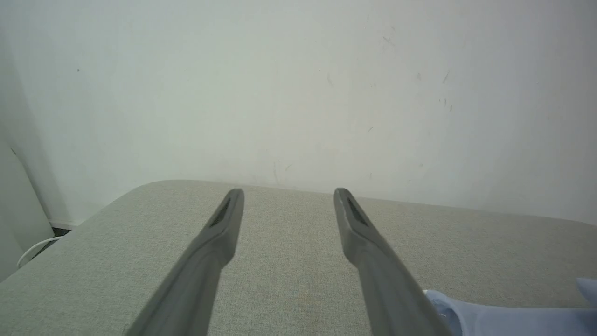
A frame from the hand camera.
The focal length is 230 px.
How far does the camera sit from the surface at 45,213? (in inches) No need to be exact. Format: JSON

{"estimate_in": 32}

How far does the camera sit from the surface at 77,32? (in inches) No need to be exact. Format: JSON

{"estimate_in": 21}

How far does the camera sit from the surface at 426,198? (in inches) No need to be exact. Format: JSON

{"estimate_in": 25}

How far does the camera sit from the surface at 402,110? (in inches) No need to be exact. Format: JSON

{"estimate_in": 22}

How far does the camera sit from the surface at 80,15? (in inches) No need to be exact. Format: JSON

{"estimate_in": 20}

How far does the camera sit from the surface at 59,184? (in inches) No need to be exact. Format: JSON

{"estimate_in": 29}

